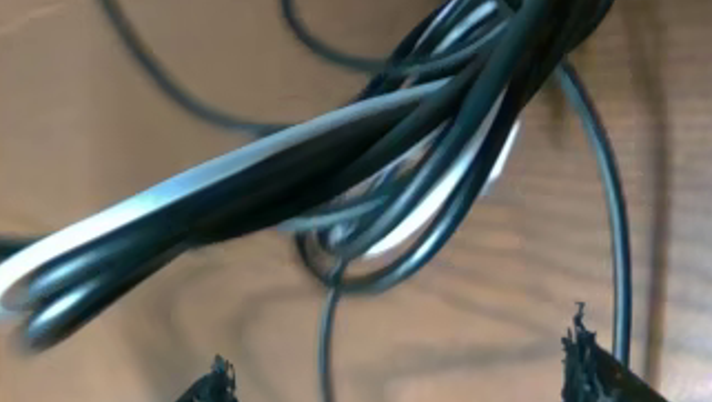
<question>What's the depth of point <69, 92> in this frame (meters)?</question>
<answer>0.578</answer>
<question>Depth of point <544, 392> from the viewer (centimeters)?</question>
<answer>22.5</answer>
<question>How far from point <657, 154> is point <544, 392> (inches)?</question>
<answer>3.3</answer>
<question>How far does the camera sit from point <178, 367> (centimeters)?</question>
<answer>44.2</answer>
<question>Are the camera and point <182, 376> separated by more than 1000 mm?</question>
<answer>No.</answer>
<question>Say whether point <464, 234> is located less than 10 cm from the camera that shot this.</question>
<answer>No.</answer>
